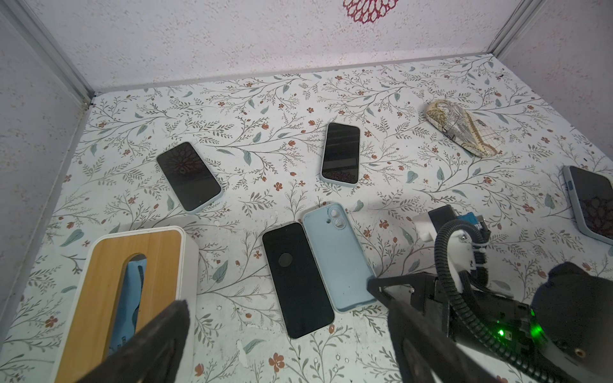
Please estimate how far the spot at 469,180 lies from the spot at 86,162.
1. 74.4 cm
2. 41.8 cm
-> 1. 74.4 cm
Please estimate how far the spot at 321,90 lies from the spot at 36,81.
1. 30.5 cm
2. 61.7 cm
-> 2. 61.7 cm
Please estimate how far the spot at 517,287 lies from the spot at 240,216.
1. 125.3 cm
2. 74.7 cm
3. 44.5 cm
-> 3. 44.5 cm
